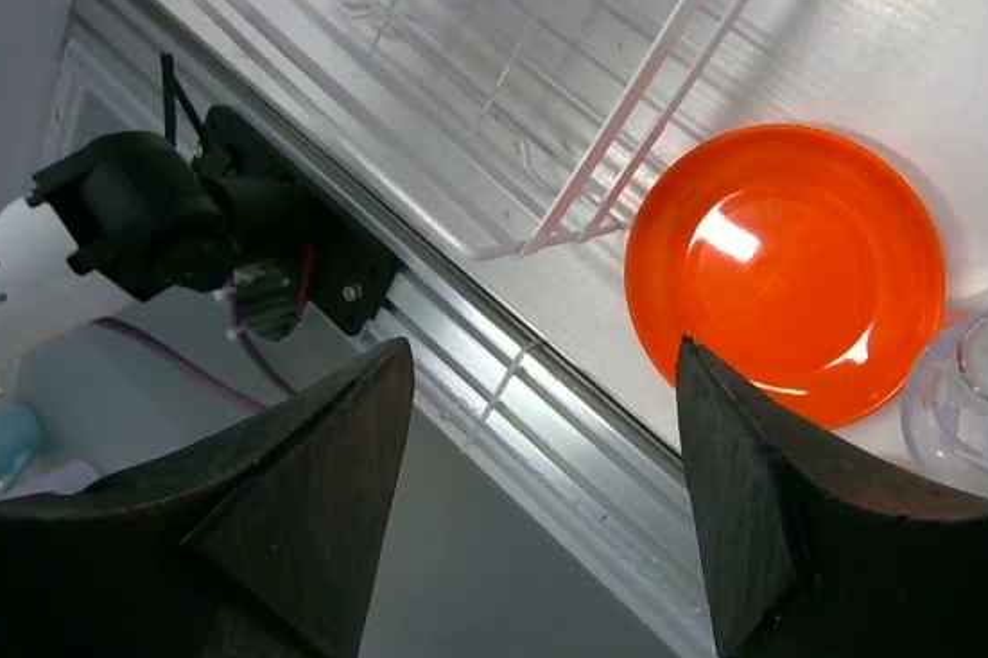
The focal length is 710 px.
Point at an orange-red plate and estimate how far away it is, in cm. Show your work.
Position in the image: (780, 246)
Endpoints: (635, 224), (941, 313)
Size in the image = √((941 − 635)² + (313 − 224)²) = 319 px
Actual size ≈ 14.8 cm
Distance = focal length × actual size ÷ size in the image = 710 × 14.8 ÷ 319 = 32.9 cm
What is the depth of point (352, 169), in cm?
47.7
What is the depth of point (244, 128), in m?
0.509
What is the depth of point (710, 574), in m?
0.111
